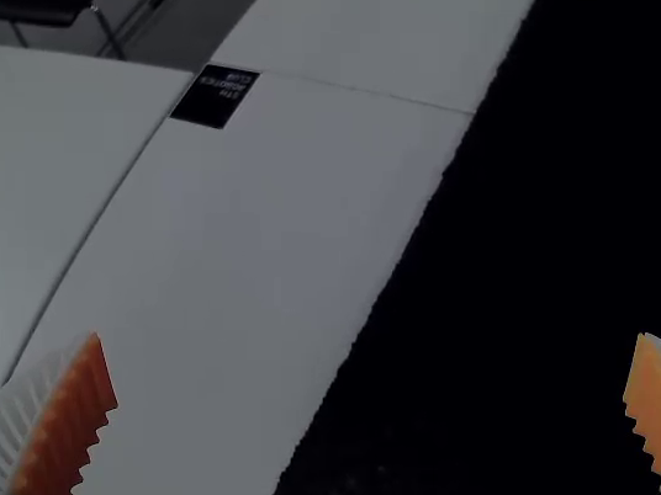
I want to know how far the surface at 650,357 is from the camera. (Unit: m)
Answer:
0.11 m
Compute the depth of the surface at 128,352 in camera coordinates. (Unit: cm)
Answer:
36 cm
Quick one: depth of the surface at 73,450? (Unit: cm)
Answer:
11 cm
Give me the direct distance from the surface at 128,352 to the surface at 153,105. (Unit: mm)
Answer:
185 mm
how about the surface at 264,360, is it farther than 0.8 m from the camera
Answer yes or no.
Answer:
no
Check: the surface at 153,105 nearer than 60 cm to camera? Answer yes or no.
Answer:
yes
